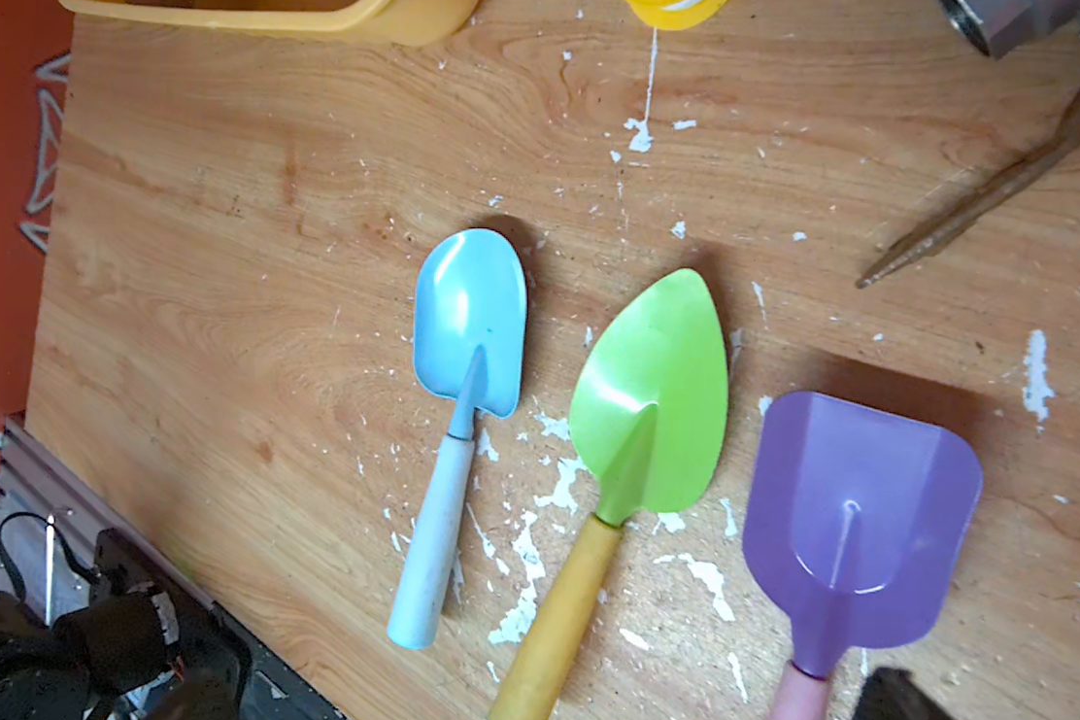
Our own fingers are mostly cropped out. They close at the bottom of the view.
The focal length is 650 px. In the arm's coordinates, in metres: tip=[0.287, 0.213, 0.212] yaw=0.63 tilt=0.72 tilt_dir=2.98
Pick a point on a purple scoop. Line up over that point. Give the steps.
Purple scoop: at (865, 481)
Where the gripper would land: (800, 490)
Offset right in the picture ≈ 0.023 m
Offset up in the picture ≈ 0.004 m
Picture right, in the arm's axes = (cos(yaw), sin(yaw)) = (cos(0.63), sin(0.63)) = (0.808, 0.589)
Picture up, in the arm's axes = (-sin(yaw), cos(yaw)) = (-0.589, 0.808)
Move = offset right * picture right + offset up * picture up = 0.023 * (0.808, 0.589) + 0.004 * (-0.589, 0.808) = (0.016, 0.017) m
Goal = tip + move = (0.287, 0.213) + (0.016, 0.017) = (0.303, 0.230) m
Distance to move = sqrt(0.016^2 + 0.017^2) = 0.023 m
Lined up already (within 0.02 m)? 0.023 >= 0.02, so no
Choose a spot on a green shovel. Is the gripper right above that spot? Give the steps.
Green shovel: at (652, 384)
Where the gripper would land: (800, 490)
Offset right in the picture ≈ -0.063 m
Offset up in the picture ≈ 0.035 m
Picture right, in the arm's axes = (cos(yaw), sin(yaw)) = (cos(0.63), sin(0.63)) = (0.808, 0.589)
Picture up, in the arm's axes = (-sin(yaw), cos(yaw)) = (-0.589, 0.808)
Move = offset right * picture right + offset up * picture up = -0.063 * (0.808, 0.589) + 0.035 * (-0.589, 0.808) = (-0.072, -0.009) m
Goal = tip + move = (0.287, 0.213) + (-0.072, -0.009) = (0.215, 0.204) m
Distance to move = sqrt((-0.072)^2 + (-0.009)^2) = 0.073 m
Lined up (within 0.02 m)? 0.073 >= 0.02, so no
